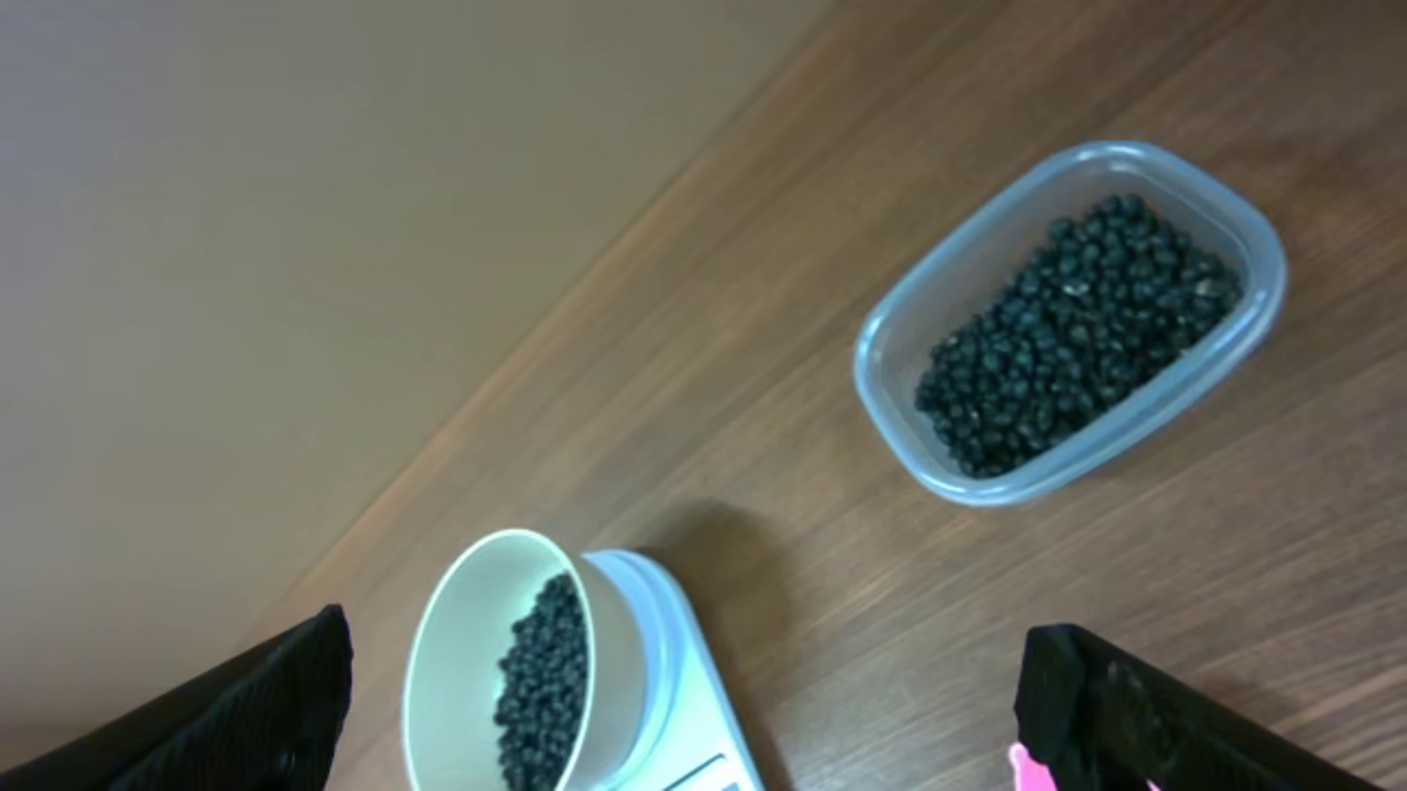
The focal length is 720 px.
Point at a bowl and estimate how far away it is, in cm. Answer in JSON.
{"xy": [950, 286], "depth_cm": 34.0}
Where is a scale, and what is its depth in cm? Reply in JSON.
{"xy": [687, 756], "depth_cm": 38.9}
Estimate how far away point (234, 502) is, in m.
0.686
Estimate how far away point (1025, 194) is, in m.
0.316
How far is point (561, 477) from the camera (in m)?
0.569
